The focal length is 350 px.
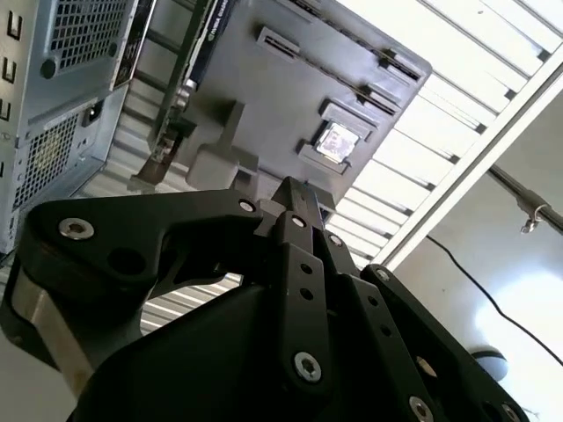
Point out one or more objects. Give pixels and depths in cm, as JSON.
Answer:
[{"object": "fixture", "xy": [265, 115], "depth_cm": 34.5}]

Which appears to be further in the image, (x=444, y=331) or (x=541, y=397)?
(x=541, y=397)

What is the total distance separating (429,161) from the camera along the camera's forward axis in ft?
1.248

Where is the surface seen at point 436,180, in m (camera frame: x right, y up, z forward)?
(0.177, 0.034, 0.393)

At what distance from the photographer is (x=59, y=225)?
70mm

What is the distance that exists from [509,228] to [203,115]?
4.721 ft

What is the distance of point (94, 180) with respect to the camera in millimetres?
392

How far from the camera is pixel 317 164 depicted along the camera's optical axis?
0.364 m

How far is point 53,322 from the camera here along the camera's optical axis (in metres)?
0.067

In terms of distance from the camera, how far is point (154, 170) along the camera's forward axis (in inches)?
10.74

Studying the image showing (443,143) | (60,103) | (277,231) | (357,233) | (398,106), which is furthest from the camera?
(357,233)

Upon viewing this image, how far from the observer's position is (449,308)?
169.2cm

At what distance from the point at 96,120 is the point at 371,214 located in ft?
1.020

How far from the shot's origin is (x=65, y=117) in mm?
228

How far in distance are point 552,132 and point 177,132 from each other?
4.378ft

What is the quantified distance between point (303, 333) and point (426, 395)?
2.7 cm

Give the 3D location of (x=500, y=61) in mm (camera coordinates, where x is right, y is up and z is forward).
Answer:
(209, 141, 326)

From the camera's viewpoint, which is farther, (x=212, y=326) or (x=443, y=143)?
(x=443, y=143)
